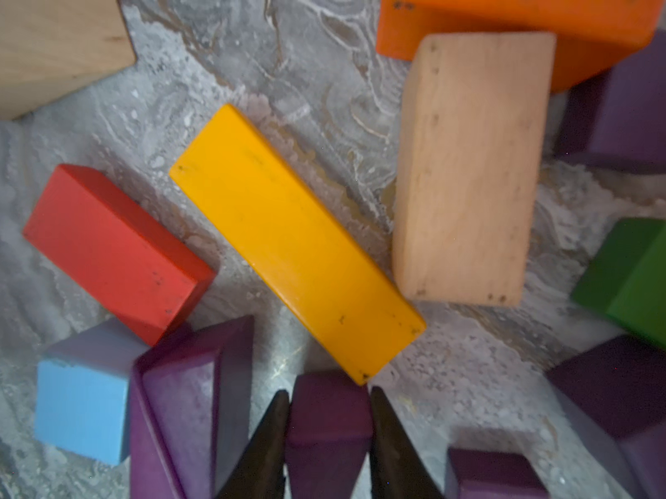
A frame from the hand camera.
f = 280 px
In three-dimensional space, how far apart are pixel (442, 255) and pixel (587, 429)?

7.7 centimetres.

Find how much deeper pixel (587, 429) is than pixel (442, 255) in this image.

2.1 centimetres.

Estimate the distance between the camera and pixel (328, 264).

8.8 centimetres.

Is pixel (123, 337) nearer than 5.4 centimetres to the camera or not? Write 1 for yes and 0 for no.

0

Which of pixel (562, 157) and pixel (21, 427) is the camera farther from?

Pixel (21, 427).

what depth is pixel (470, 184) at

6.8 centimetres.

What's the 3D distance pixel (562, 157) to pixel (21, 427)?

24.0 centimetres.

